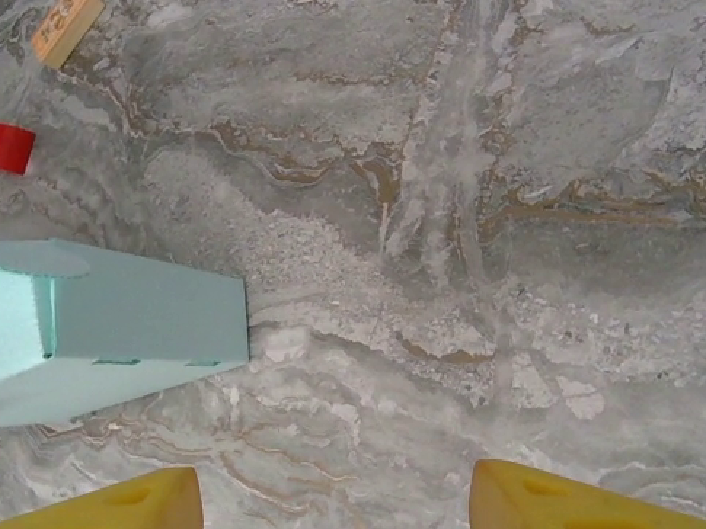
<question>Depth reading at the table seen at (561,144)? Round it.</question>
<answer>22 cm</answer>
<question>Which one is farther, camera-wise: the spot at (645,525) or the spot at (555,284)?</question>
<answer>the spot at (555,284)</answer>
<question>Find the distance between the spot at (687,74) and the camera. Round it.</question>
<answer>20 cm</answer>
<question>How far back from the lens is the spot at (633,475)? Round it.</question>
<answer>18 cm</answer>
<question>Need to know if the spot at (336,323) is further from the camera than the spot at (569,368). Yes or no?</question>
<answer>yes</answer>
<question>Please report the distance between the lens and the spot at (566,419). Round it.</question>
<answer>20 cm</answer>
